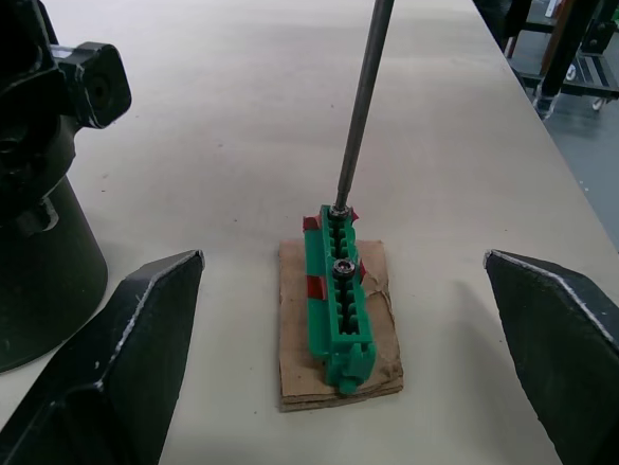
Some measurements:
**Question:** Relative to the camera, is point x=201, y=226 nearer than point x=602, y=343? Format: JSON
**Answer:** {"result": false}

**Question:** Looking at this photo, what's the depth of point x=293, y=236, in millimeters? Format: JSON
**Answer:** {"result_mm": 129}

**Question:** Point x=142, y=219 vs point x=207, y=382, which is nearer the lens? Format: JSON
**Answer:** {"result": "point x=207, y=382"}

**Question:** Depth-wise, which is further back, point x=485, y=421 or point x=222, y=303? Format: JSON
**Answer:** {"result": "point x=222, y=303"}

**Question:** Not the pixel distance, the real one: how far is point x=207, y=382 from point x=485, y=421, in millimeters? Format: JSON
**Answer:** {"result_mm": 60}

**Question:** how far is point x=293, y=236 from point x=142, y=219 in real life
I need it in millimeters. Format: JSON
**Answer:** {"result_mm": 49}

